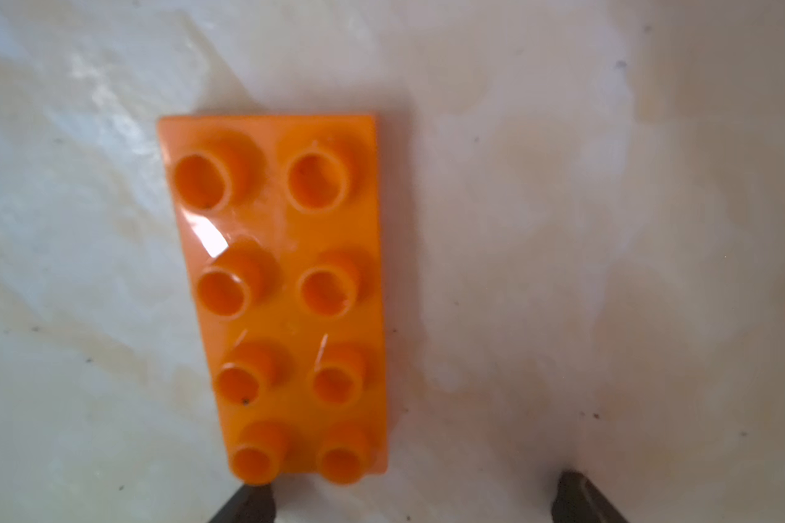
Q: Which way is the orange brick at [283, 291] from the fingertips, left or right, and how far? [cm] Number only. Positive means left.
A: 2.3
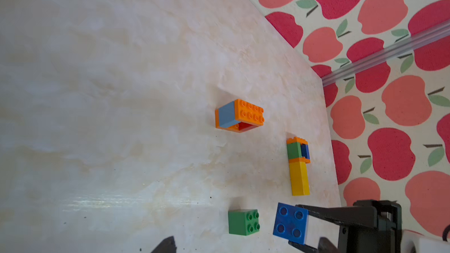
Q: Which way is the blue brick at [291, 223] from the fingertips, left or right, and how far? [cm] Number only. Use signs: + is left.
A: -4.5
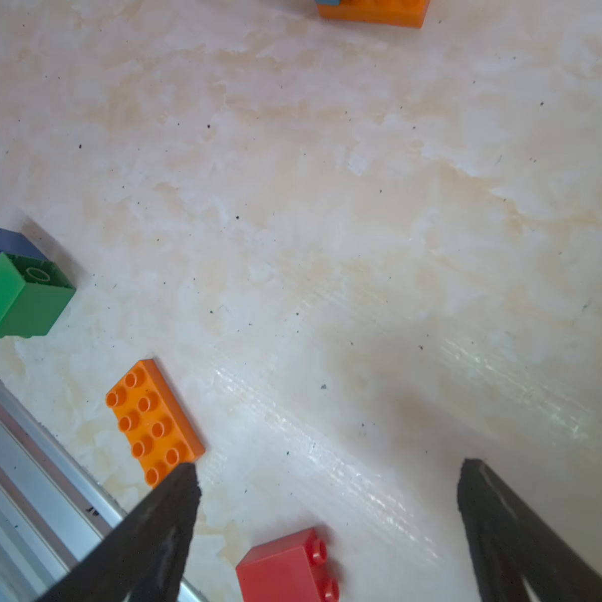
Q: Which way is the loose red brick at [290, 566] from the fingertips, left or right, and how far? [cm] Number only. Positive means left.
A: 1.7
